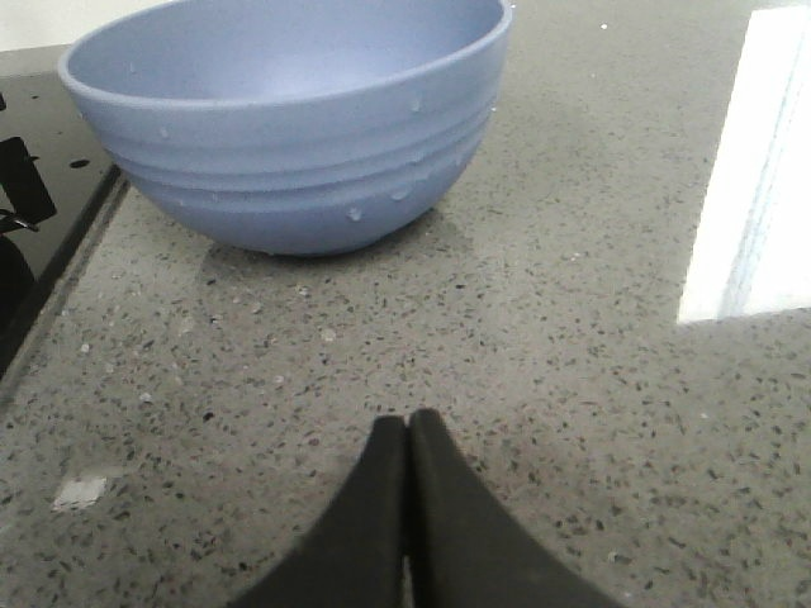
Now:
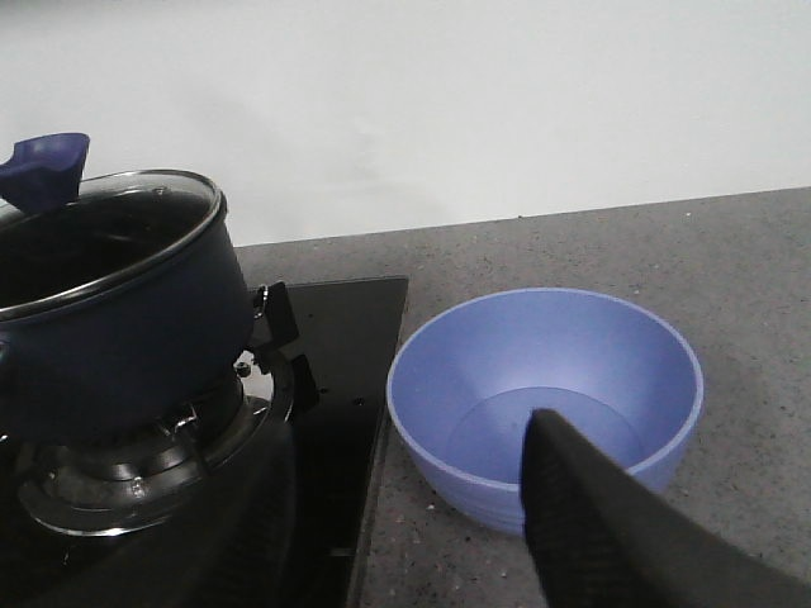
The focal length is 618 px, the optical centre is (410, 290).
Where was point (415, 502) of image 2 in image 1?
[142, 256]
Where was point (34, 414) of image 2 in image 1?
out of view
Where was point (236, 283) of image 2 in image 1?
out of view
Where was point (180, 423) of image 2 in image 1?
out of view
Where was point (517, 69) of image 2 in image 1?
out of view
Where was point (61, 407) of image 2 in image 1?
out of view
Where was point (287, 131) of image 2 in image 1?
out of view
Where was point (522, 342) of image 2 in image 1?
[301, 67]
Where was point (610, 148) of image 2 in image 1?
out of view
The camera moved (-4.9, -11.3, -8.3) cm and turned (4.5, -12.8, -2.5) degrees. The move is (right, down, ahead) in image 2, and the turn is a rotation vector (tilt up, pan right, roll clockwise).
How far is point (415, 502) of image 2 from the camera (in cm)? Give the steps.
In image 1: (142, 256)
Lens distortion: small
With the camera's turn undone = (142, 256) rotated by (-4.5, 12.8, 2.5) degrees = (295, 297)
Shift in y = 297 - 502 = -205 px
Pixels from centre = 297 - 290 = 7 px
Depth = (focal length * move down - pixels from centre * move ahead) / shift = (618 * (-11.3) - 7 * (-8.3)) / (-205) = (-6983.4 - (-58.1)) / (-205) = -6925.3 / (-205) = 33.8 cm
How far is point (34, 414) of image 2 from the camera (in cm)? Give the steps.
In image 1: out of view, so can't triangulate
Depth ~ 31.1 cm
